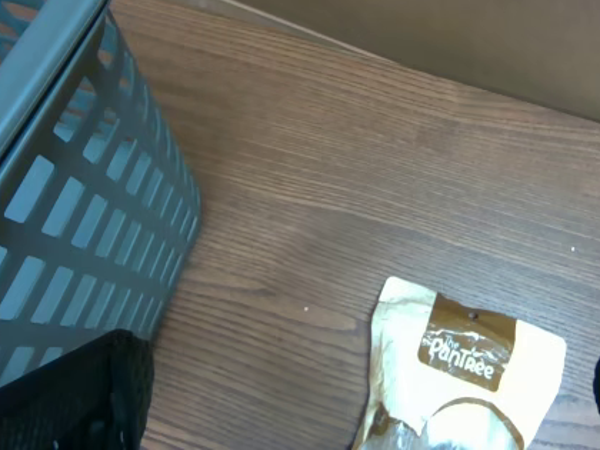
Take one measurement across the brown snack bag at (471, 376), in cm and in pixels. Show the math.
Physical size ~ 14.9 cm
Endpoints: (370, 362), (558, 389)
Size in the image = sqrt((558 - 370)**2 + (389 - 362)**2) = 190 px
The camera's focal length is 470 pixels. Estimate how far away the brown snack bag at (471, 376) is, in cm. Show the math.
Depth = focal length * physical size / size in the image = 470 * 14.9 / 190 = 36.9 cm
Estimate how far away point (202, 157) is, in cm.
44.2
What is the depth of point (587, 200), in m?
0.43
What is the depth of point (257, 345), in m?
0.38
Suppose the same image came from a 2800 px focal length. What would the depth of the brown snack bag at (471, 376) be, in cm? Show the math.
Depth = focal length * physical size / size in the image = 2800 * 14.9 / 190 = 219.6 cm
